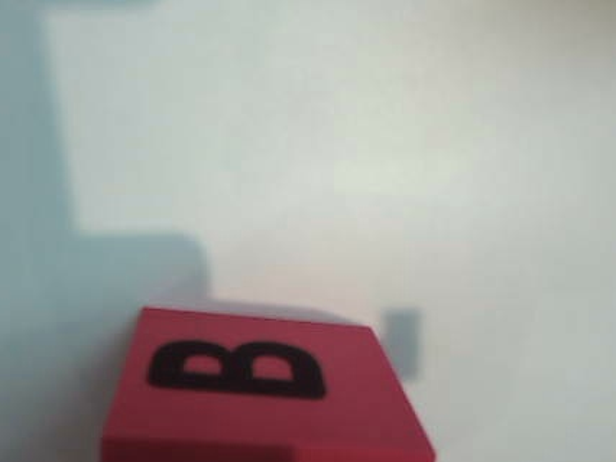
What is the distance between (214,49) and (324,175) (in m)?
0.03

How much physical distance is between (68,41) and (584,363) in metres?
0.13

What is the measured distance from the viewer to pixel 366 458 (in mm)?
102

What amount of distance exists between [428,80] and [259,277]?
0.05 meters

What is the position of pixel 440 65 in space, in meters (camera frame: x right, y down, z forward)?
(0.026, -0.032, 0.132)

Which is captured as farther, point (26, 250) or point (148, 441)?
point (26, 250)

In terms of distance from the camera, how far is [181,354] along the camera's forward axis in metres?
0.12

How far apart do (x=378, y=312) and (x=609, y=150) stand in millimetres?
59

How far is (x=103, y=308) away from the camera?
137mm

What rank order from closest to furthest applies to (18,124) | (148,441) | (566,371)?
(148,441)
(18,124)
(566,371)

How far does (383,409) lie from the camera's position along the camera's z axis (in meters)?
0.11

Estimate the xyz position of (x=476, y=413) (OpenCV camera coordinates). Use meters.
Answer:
(0.040, 0.044, 0.155)

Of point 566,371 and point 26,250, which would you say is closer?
point 26,250

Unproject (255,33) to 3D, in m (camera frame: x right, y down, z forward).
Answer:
(-0.010, -0.037, 0.127)

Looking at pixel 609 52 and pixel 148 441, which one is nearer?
pixel 148 441

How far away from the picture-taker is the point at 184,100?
128 mm

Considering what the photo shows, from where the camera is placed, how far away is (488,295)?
14.7 cm

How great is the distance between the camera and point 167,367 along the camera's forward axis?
0.381 feet

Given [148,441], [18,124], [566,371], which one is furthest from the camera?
[566,371]

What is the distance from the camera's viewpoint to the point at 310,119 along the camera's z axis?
13.2cm

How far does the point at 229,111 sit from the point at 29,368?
69 millimetres

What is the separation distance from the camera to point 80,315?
0.449 ft
